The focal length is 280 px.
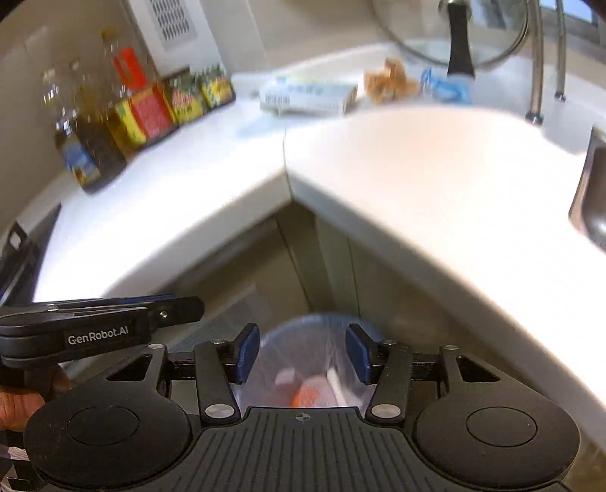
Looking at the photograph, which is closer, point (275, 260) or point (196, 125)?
point (275, 260)

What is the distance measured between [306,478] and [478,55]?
762mm

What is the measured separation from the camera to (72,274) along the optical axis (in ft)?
0.888

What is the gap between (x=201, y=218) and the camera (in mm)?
255

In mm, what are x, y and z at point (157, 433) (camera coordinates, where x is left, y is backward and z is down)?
(29, -46, 35)

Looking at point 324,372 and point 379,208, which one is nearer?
point 379,208

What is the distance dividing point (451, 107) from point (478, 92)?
4.57 inches

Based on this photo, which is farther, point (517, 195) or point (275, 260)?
point (275, 260)

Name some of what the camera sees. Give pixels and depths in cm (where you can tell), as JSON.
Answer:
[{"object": "blue wrapper", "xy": [445, 85], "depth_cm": 30.3}, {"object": "black handle", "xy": [458, 42]}, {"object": "flat printed packet", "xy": [309, 95], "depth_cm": 33.1}, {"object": "faucet", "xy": [534, 76]}, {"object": "bin", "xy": [314, 333], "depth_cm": 44.8}, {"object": "crumpled brown scrap", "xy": [390, 81], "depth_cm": 32.5}]

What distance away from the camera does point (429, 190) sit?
20.5cm

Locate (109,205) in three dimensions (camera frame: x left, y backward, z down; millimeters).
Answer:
(298, -367, -91)

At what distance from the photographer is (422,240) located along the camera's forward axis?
0.174 metres

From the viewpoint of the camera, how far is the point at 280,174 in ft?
0.901

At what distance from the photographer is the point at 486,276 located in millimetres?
144

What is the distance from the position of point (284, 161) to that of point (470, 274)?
0.215 meters

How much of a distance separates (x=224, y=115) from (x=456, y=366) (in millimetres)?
556

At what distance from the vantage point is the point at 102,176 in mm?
418

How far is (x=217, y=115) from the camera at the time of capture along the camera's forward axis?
1.633ft
